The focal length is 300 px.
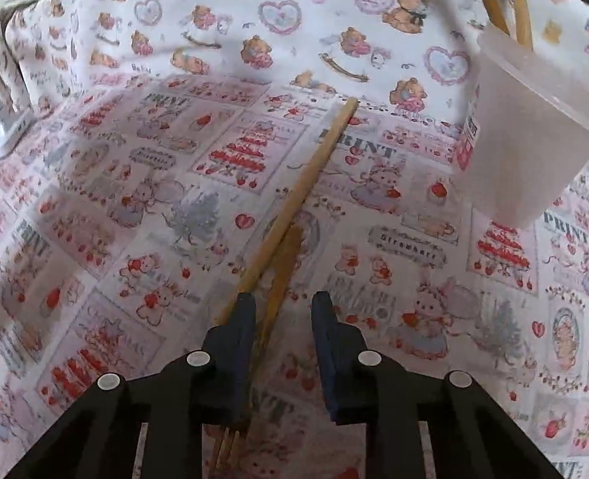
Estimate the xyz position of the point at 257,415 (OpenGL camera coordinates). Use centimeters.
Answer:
(-1.4, -7.2, -10.7)

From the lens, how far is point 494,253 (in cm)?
14.6

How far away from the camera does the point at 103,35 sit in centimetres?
22.7

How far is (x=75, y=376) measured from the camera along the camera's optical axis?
0.355 ft

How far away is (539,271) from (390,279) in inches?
4.05

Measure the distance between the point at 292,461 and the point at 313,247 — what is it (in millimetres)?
101

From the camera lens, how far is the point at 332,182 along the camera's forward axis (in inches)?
6.81

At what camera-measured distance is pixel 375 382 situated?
0.070m

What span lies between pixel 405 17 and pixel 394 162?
0.346 feet

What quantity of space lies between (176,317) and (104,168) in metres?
0.135

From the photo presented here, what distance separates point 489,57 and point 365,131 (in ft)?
0.357

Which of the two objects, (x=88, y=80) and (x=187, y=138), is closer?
(x=187, y=138)

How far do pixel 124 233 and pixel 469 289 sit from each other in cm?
19.1

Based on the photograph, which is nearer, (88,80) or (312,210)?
(312,210)

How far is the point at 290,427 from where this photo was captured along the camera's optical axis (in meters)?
0.104

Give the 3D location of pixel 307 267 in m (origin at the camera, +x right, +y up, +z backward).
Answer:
(0.006, -0.014, -0.144)

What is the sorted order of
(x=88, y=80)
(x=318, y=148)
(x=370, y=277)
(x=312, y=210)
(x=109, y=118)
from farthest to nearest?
1. (x=88, y=80)
2. (x=109, y=118)
3. (x=318, y=148)
4. (x=312, y=210)
5. (x=370, y=277)

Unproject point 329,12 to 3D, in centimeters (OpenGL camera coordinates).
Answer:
(2.7, 16.2, -17.0)

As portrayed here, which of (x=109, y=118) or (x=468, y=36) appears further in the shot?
(x=109, y=118)

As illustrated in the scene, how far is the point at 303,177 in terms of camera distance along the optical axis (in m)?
0.174

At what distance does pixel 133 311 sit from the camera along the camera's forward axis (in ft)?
0.426

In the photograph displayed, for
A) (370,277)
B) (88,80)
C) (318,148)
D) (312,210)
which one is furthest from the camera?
(88,80)

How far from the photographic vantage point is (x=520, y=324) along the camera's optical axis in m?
0.122
